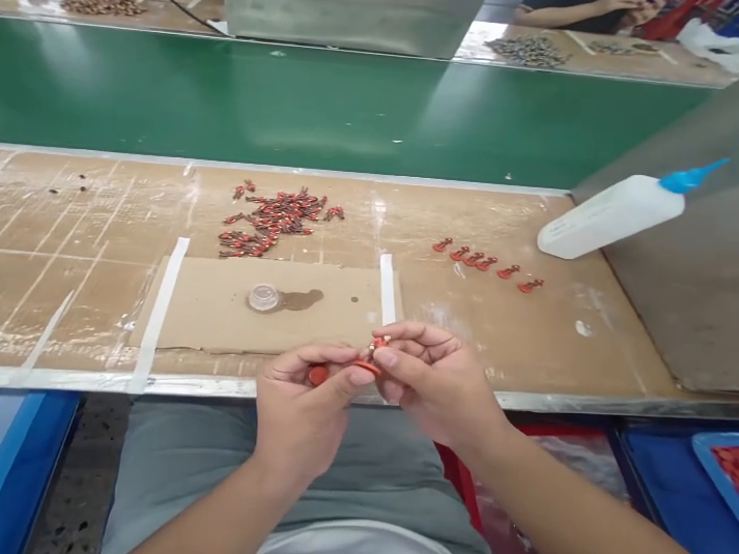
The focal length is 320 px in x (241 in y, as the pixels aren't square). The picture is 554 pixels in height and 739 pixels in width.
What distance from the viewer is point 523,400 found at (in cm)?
41.3

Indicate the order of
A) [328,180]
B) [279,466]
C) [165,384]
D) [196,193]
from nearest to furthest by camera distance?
[279,466], [165,384], [196,193], [328,180]

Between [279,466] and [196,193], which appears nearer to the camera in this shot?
[279,466]

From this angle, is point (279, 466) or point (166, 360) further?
point (166, 360)

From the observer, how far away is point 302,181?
0.484 metres

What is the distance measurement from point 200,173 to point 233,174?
52mm

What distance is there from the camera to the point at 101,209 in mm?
385

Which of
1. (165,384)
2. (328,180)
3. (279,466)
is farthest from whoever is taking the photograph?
(328,180)

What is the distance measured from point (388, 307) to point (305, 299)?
0.334 feet

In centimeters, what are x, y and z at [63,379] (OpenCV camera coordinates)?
(-31.5, 14.2, 29.8)

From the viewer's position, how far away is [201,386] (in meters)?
0.328

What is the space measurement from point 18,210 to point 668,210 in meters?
0.815

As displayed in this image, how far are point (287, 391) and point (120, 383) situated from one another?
0.207 metres

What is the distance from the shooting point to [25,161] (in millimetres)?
387

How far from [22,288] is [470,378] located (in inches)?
19.12

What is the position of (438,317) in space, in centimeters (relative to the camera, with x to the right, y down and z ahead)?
(7.8, 6.3, 43.2)

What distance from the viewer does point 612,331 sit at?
1.629ft

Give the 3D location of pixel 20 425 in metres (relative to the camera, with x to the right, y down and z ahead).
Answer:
(-0.427, 0.244, 0.353)

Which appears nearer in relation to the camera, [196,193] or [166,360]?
[166,360]

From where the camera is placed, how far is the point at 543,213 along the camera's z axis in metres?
0.581

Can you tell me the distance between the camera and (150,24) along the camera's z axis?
667mm

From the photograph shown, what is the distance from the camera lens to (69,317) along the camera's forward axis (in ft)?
1.047

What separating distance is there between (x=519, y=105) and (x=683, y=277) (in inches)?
36.84
